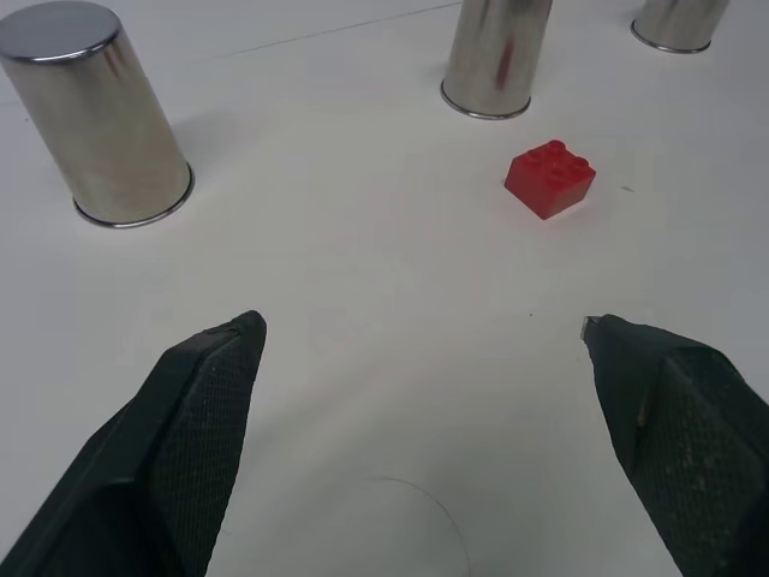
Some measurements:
### Check whether the width of the red block located at (548,179) is under 17 mm. (yes/no)
No

### Estimate the distance from the camera to the red block located at (548,179). I need it in millimetres.
Around 238 mm

